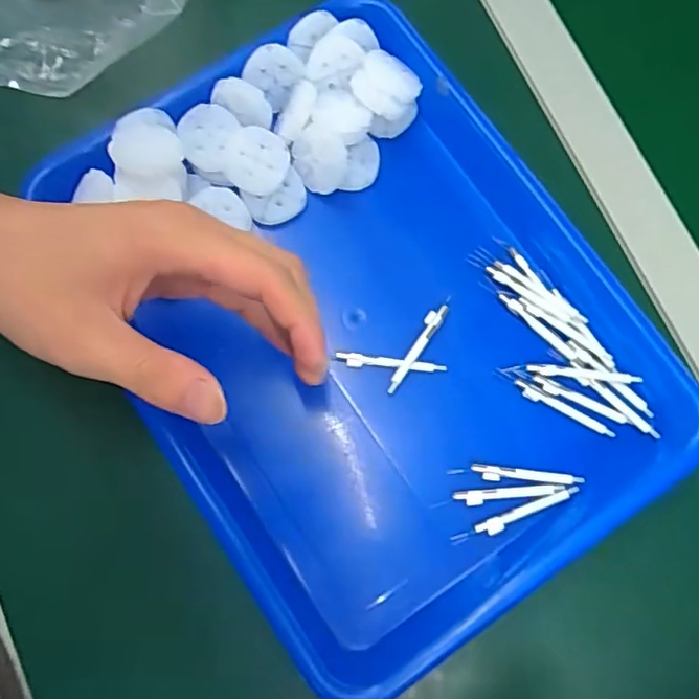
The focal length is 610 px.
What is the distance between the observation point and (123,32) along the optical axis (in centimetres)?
35.5

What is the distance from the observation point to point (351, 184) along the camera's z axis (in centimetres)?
36.2

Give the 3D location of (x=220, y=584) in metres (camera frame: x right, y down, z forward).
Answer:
(-0.072, 0.130, 0.338)

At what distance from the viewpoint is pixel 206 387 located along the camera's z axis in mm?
229

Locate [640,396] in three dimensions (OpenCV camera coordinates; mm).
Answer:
(161, 26, 341)

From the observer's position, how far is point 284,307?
240 mm

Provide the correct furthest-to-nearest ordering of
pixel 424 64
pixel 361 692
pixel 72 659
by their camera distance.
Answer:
pixel 424 64 > pixel 72 659 > pixel 361 692

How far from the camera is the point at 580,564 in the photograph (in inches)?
13.76

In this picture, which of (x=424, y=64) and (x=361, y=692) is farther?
(x=424, y=64)

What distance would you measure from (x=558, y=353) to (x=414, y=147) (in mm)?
151

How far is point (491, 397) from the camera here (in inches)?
13.43

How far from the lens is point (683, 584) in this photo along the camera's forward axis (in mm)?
339

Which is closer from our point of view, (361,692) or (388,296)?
(361,692)

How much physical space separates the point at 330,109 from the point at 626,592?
12.61 inches

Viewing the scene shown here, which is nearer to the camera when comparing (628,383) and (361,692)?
(361,692)

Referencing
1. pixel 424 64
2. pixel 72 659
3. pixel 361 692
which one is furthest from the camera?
pixel 424 64

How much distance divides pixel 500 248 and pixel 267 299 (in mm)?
174

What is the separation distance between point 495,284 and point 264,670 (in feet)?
0.809

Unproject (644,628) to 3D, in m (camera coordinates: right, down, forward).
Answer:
(0.162, 0.153, 0.337)

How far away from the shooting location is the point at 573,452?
13.20 inches

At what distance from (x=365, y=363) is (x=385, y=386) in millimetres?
17

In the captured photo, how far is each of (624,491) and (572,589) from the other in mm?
67

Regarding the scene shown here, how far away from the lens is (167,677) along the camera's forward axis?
0.317 meters
